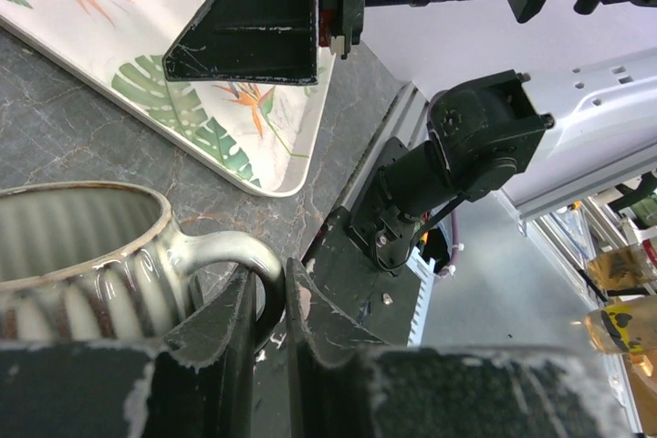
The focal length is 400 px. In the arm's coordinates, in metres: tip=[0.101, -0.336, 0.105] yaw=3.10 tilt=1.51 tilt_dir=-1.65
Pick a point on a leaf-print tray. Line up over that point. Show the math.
Leaf-print tray: pixel (245, 125)
Spot straight below the gripper: (167, 338)
Error right in the picture ~ 0.034 m
Error up in the picture ~ 0.181 m
Picture right, in the arm's axes = (cos(yaw), sin(yaw)) = (cos(3.10), sin(3.10)) = (-0.999, 0.042)
Picture up, in the arm's axes = (-sin(yaw), cos(yaw)) = (-0.042, -0.999)
Move = error right * picture right + error up * picture up = 0.034 * (-0.999, 0.042) + 0.181 * (-0.042, -0.999) = (-0.042, -0.179) m
Goal = tip + move = (0.101, -0.336) + (-0.042, -0.179) = (0.059, -0.515) m
Distance to move = sqrt((-0.042)**2 + (-0.179)**2) = 0.184 m
Lined up to begin with (within 0.02 m)? 0.184 >= 0.02, so no
